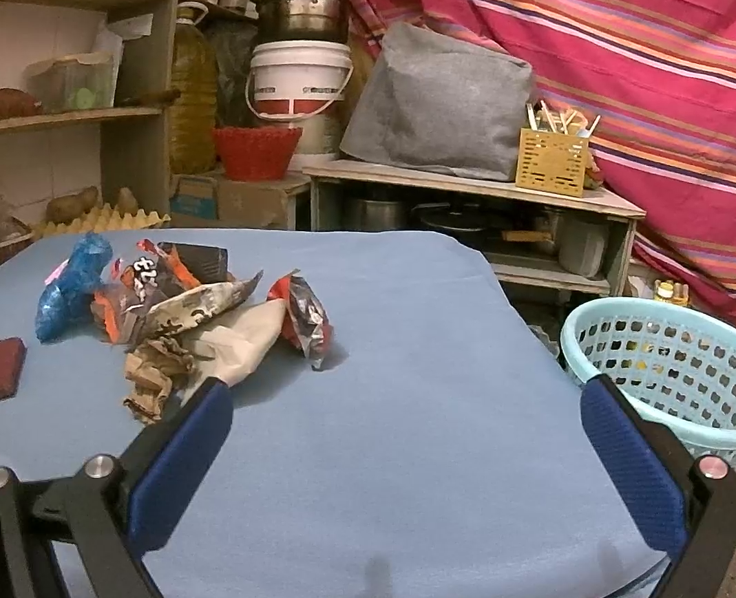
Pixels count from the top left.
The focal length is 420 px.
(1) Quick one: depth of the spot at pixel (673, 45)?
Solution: 86.0 cm.
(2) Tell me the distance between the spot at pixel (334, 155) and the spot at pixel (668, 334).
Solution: 101.5 cm.
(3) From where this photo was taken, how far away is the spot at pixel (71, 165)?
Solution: 87.3 cm.
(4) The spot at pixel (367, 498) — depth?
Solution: 21.7 cm.
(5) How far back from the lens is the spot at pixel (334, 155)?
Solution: 118.7 cm.
